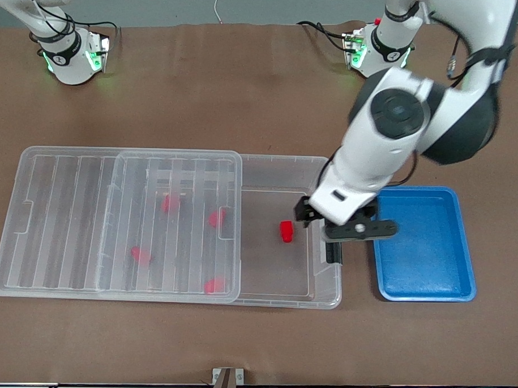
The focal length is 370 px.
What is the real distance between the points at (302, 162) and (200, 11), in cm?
179.7
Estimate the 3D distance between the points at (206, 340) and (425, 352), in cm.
58.9
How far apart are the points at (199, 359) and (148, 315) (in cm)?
18.6
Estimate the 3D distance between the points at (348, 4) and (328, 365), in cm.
241.3
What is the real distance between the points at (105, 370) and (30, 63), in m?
1.095
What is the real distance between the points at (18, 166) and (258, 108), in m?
0.751
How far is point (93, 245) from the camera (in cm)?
90.5
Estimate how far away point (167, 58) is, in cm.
134.0
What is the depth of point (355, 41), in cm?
131.1
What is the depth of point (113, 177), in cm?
97.4
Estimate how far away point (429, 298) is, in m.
1.006
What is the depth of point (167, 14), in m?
2.480
